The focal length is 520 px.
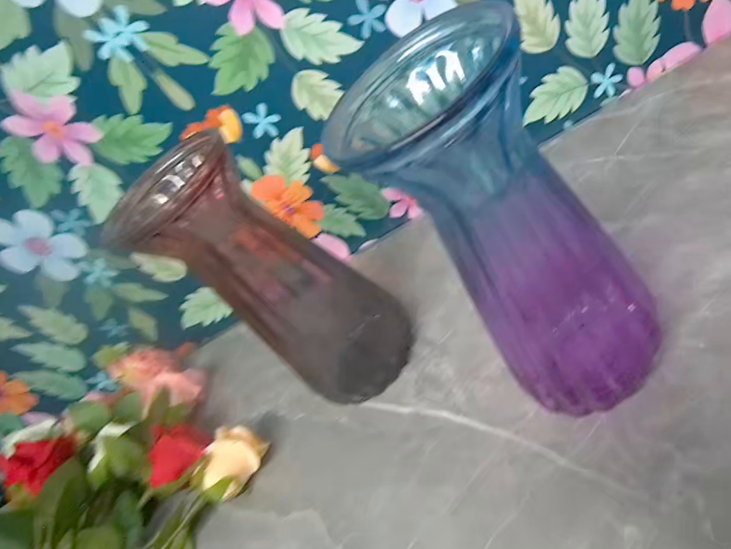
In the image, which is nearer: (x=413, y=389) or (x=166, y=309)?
(x=413, y=389)

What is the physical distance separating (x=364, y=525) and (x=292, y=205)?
35.0cm

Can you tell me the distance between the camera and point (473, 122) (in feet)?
0.637

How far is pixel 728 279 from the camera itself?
30.3cm

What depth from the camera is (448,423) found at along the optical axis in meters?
0.396

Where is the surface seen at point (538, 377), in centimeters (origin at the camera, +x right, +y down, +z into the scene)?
(10.5, 5.9, 30.2)

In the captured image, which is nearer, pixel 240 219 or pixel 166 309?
pixel 240 219

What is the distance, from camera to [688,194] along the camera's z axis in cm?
36.8

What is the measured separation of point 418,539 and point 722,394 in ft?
0.725

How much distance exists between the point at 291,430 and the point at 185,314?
277 mm

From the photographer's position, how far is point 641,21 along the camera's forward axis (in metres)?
0.468

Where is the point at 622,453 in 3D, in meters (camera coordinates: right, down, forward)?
(0.157, 0.103, 0.288)

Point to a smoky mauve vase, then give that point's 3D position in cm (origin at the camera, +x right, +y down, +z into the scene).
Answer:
[273, 296], at (-6.1, 1.6, 42.1)

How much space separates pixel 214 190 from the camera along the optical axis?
1.265 ft

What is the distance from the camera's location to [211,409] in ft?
2.093

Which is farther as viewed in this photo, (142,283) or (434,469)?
(142,283)

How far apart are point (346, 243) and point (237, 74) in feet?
0.650

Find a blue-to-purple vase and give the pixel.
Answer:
(522, 250)

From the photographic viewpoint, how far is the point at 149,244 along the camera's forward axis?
390 millimetres
